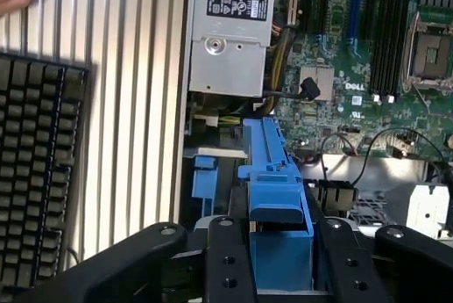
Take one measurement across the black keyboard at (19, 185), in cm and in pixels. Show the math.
True size ≈ 29.6 cm
Endpoints: (7, 287), (34, 60)
Size in pixels = √((34 - 7)² + (287 - 60)²) = 229 px
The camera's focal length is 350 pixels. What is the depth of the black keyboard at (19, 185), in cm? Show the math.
Depth = focal length × true size / size in pixels = 350 × 29.6 / 229 = 45.2 cm
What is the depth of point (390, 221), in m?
0.414
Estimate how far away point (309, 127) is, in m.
0.465
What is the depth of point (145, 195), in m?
0.480
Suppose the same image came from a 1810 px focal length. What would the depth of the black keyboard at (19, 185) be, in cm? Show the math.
Depth = focal length × true size / size in pixels = 1810 × 29.6 / 229 = 234.0 cm
